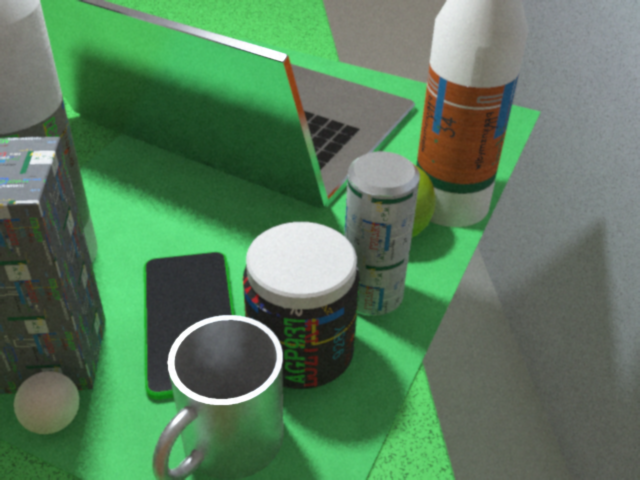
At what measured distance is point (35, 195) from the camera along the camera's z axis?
44.0 centimetres

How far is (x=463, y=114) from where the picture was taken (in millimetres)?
623

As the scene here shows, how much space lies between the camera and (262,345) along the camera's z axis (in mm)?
501

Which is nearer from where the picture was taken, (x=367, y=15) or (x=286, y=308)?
(x=286, y=308)

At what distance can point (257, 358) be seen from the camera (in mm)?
515

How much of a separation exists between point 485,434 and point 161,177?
75.9cm

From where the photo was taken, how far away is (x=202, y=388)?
53.0cm

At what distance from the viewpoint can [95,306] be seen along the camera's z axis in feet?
1.874

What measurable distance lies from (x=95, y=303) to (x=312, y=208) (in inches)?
9.33

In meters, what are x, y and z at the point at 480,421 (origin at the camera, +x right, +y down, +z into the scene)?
(0.272, 0.308, 1.255)

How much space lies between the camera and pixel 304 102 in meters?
0.844

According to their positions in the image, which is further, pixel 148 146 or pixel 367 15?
pixel 367 15

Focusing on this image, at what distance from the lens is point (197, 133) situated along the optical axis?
2.347 ft

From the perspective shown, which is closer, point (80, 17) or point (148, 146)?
point (80, 17)

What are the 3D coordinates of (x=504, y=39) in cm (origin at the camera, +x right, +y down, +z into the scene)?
(14.5, -15.7, 58.1)

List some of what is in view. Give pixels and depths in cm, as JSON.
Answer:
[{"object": "ball", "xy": [46, 402], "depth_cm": 49.9}, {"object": "jar", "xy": [305, 299], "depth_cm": 49.2}]

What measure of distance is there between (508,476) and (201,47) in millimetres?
889

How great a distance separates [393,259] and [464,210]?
14.9cm
